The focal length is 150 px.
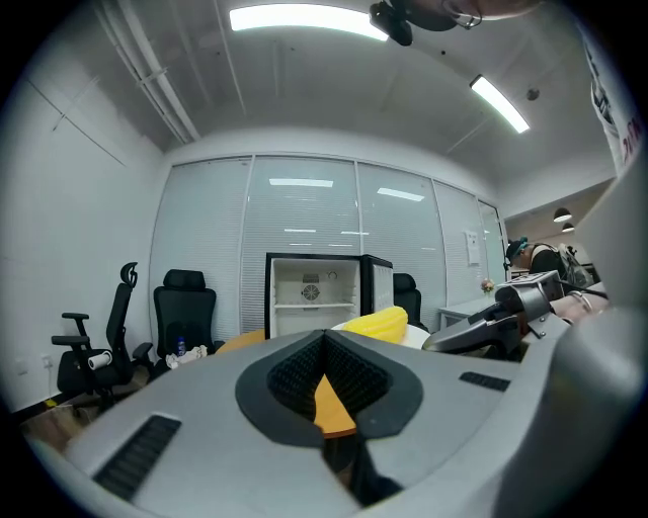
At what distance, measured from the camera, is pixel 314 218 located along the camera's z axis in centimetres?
132.6

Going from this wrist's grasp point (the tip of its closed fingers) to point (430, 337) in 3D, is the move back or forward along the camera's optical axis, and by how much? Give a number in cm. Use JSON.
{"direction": "forward", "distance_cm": 2.9}

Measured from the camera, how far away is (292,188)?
4.403 ft

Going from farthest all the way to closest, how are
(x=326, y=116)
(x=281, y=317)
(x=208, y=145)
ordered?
(x=326, y=116)
(x=208, y=145)
(x=281, y=317)

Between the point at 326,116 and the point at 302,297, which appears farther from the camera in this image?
the point at 326,116

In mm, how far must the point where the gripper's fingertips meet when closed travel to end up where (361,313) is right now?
540

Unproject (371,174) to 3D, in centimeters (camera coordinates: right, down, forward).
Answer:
(50.7, -89.2, 149.6)

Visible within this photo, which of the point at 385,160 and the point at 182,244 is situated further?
the point at 385,160

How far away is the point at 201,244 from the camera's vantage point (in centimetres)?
114.5

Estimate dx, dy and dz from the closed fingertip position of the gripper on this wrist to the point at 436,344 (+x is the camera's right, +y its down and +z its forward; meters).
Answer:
(0.110, 0.039, 0.016)

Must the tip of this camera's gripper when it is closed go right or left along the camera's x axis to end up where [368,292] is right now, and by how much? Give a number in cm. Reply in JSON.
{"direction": "right", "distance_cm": 16.8}

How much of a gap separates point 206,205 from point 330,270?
134.2cm

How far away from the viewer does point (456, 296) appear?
1444mm

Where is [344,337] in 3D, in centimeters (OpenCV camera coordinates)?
(1.4, 5.4, 9.4)

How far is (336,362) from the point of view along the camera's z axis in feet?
0.289

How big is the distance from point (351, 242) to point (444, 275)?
46.19 inches

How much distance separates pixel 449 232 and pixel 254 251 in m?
2.156

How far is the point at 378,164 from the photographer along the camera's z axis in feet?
5.009

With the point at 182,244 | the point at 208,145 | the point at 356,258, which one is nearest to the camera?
the point at 356,258

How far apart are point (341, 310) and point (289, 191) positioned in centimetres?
112.6

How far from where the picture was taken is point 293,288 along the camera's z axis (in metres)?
0.753

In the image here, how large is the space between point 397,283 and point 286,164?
1537 millimetres

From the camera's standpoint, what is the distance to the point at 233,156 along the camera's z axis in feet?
4.272

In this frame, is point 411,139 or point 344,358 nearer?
point 344,358

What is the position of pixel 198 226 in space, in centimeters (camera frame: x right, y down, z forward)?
(-115.3, -28.4, 116.3)

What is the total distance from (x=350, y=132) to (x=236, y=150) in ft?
4.463

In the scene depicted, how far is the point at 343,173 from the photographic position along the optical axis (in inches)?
57.07
